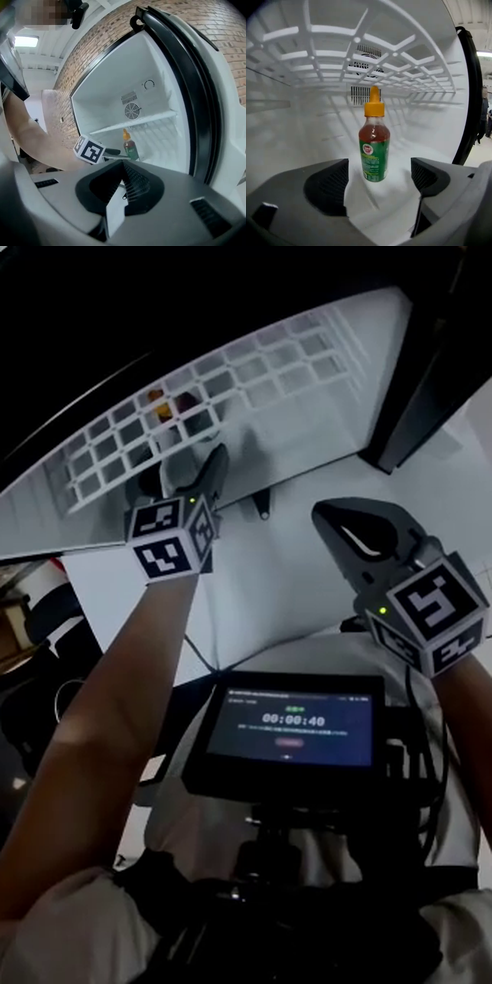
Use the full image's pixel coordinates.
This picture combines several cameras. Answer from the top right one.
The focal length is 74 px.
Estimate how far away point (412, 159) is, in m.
0.08
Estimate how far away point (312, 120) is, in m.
0.13
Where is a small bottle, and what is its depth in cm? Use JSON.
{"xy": [374, 139], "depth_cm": 9.9}
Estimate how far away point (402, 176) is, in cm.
14.2
